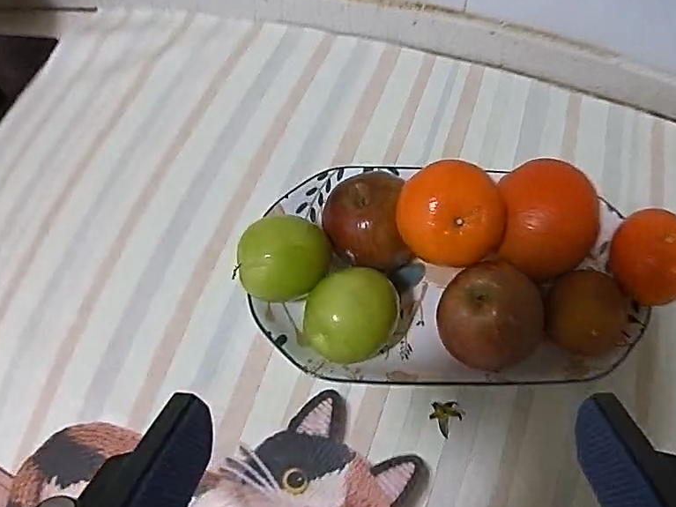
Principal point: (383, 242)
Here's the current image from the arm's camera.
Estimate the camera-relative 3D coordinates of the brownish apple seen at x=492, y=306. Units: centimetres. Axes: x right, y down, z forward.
(5.6, 3.1, 29.2)

